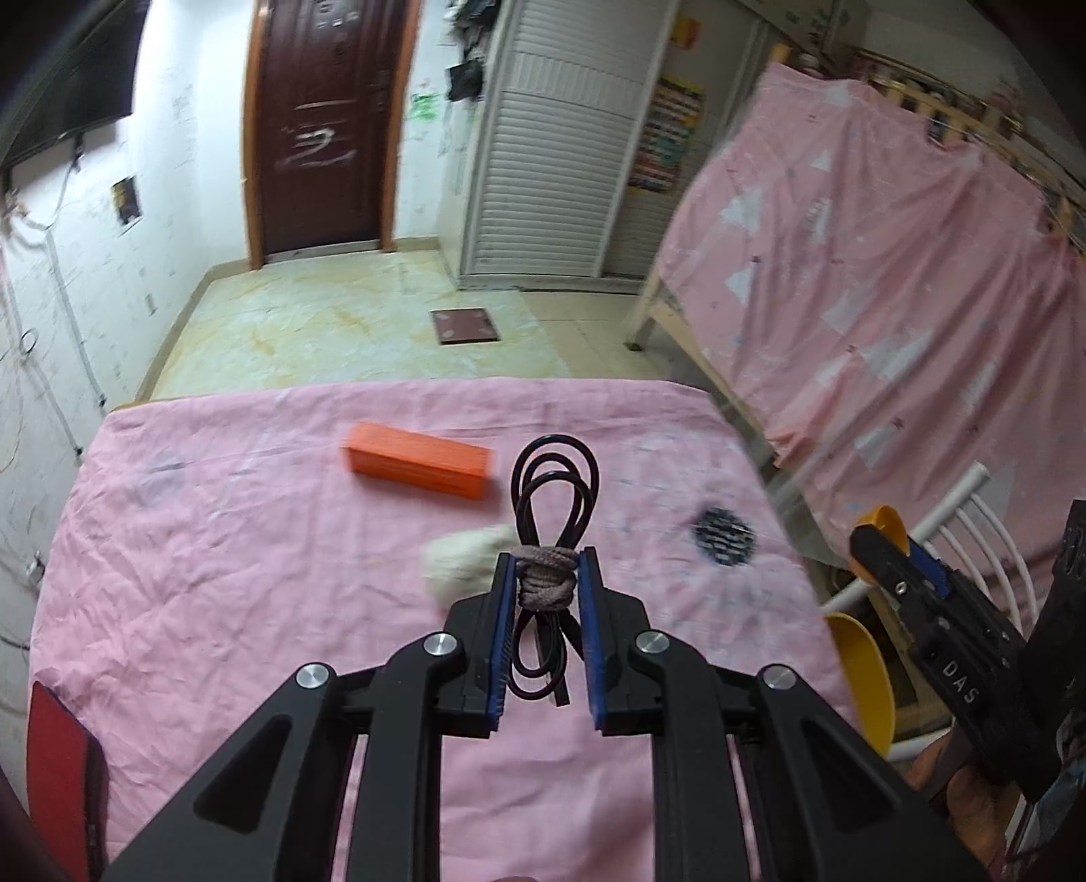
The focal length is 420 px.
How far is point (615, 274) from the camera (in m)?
2.235
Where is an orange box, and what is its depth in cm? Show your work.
Pixel: (379, 451)
Endpoints: (411, 484), (422, 434)
Apparent span = √((422 - 411)² + (484 - 434)²) = 51 px
Actual span ≈ 3.1 cm
Distance = focal length · actual span / apparent span = 420 · 3.1 / 51 = 25.5 cm
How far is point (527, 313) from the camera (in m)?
1.908
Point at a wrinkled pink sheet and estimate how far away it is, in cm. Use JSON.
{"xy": [220, 552], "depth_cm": 19.0}
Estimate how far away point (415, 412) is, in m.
0.289
